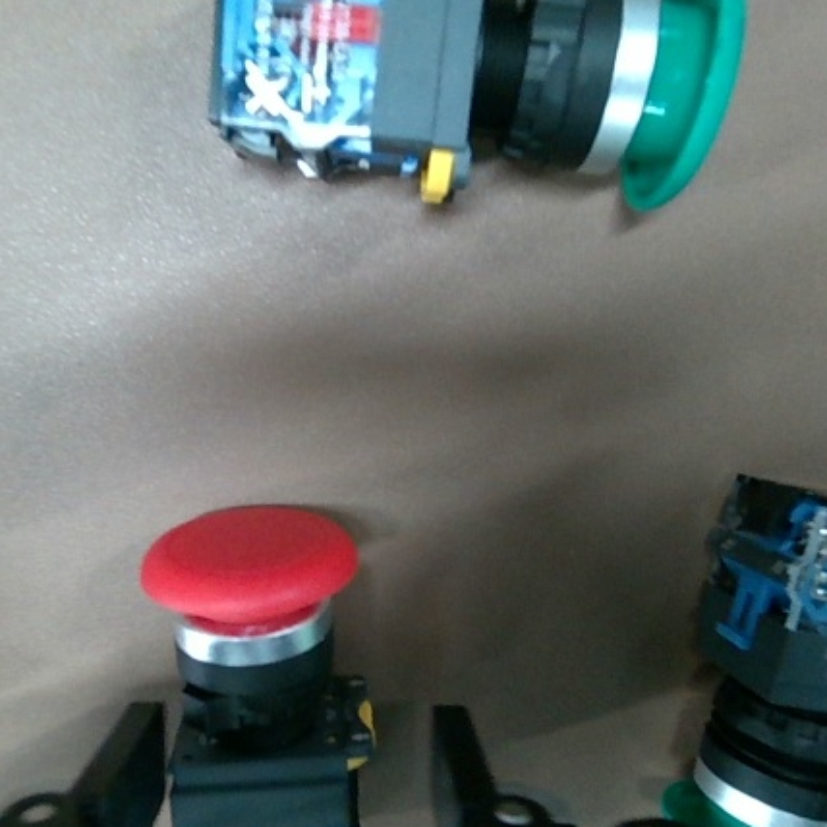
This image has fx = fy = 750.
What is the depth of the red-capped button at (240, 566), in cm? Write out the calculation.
Real size ≈ 3.7 cm
Edges: (142, 566), (356, 566)
Size in the image = 356 − 142 = 214 px
Depth = focal length × real size ÷ size in the image = 750 × 3.7 ÷ 214 = 13.0 cm
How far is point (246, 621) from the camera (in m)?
0.12
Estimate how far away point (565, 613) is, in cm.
16.1
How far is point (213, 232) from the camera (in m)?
0.14
